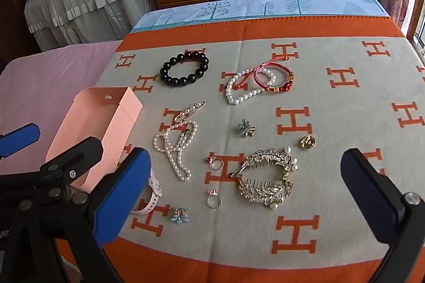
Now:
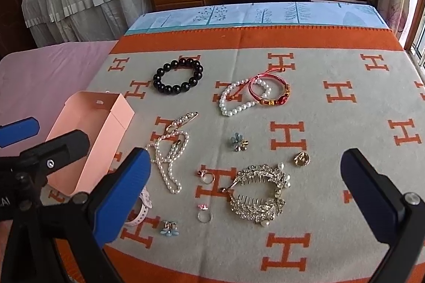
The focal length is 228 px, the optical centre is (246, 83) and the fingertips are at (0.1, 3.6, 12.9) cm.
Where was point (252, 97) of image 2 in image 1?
[257, 85]
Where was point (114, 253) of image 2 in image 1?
[121, 246]
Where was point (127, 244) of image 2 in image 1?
[138, 233]
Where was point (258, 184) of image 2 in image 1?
[266, 168]
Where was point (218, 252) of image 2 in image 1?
[228, 237]
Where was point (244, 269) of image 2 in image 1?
[254, 253]
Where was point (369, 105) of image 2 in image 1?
[371, 91]
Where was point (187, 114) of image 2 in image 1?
[194, 104]
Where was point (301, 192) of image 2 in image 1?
[308, 175]
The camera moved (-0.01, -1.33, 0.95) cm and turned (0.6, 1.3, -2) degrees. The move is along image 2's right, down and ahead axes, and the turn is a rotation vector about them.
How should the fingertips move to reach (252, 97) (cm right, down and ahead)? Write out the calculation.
In image 1: (257, 85)
Lens distortion: small
Corrected for the turn = (257, 85) rotated by (-0.6, -1.3, 2) degrees = (252, 88)
Parallax in y = 88 − 97 = -9 px, too small to triangulate
Estimated depth ≈ 34.5 cm
Right of the camera = (x − centre x) × depth / focal length = (252 − 246) × 34.5 / 228 = 0.9 cm
Down from the camera = (y − centre y) × depth / focal length = (97 − 83) × 34.5 / 228 = 2.1 cm
Offset = (right, down, depth) − fingertips = (0.9, 2.1, 34.5) − (0.1, 3.6, 12.9) = (0.8, -1.5, 21.6) cm
Would the fingertips close on that exact spot? no
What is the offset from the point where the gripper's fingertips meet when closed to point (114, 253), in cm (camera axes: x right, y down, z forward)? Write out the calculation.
In image 1: (121, 246)
Lens distortion: too large to triangulate
Estimated depth ≈ 18.6 cm
Right of the camera ≈ -16.3 cm
Down from the camera ≈ 21.0 cm
Offset = (right, down, depth) − fingertips = (-16.3, 21.0, 18.6) − (0.1, 3.6, 12.9) = (-16.4, 17.4, 5.7) cm
Would the fingertips close on that exact spot? no
